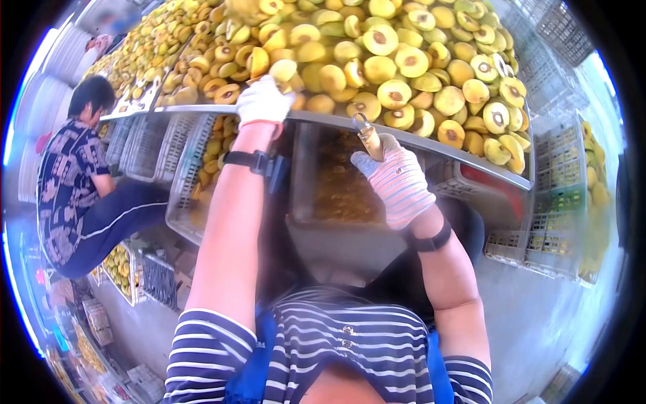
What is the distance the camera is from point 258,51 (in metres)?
0.359

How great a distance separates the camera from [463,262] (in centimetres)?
24.7

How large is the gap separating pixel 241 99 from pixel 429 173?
746mm

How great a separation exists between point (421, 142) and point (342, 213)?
452mm

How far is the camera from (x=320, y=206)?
771 mm

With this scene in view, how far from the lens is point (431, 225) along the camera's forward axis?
255 mm

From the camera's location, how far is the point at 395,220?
27.2 cm

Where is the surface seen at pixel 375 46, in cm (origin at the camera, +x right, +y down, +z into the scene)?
(11.7, -30.8, 31.7)

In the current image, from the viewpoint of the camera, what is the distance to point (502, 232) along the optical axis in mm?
601

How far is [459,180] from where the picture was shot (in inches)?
20.33

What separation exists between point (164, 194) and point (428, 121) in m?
0.842

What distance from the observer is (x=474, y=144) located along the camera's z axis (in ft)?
1.101

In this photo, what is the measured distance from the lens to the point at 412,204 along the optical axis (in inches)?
9.99

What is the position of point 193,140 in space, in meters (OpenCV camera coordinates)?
(-0.476, -0.230, 0.674)

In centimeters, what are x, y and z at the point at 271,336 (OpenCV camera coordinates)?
(-5.2, 15.8, 19.8)
